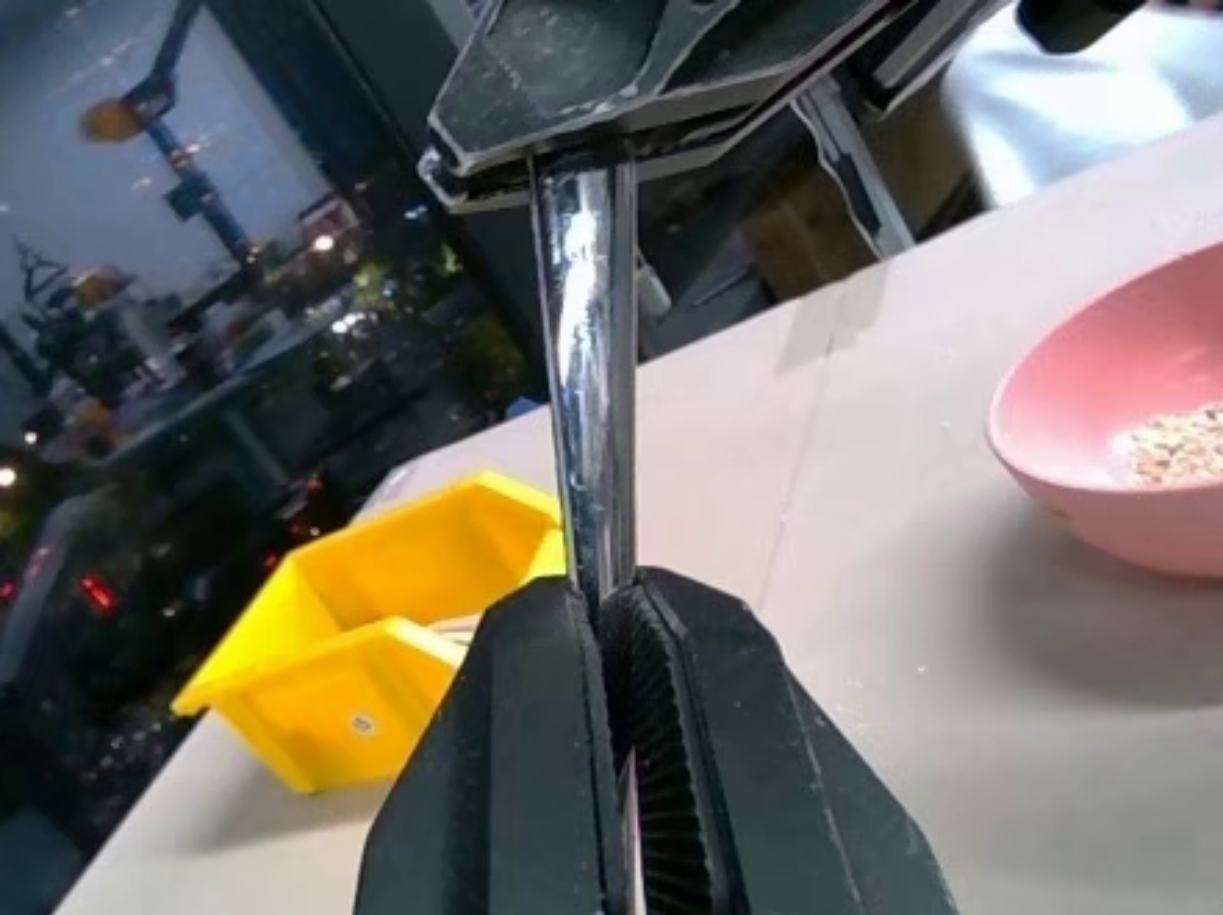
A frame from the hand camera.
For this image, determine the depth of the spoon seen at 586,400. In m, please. 0.098 metres
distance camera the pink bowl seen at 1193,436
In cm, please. 32.6 centimetres
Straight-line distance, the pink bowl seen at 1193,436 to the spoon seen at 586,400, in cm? 30.5 centimetres
